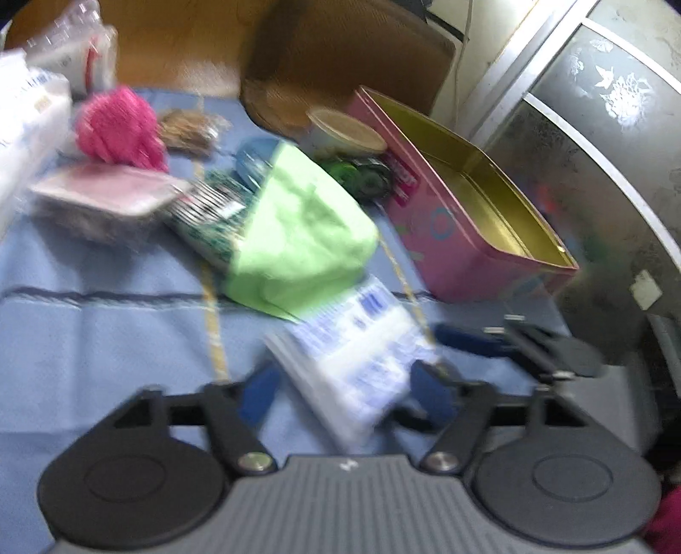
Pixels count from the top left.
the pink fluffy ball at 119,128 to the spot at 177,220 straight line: 8.2 centimetres.
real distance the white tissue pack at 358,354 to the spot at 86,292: 15.8 centimetres.
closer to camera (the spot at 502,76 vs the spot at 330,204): The spot at 330,204.
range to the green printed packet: 17.4 centimetres.
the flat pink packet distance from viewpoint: 13.5 centimetres.
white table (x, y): Not visible.
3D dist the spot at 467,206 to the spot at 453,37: 35.9 centimetres.
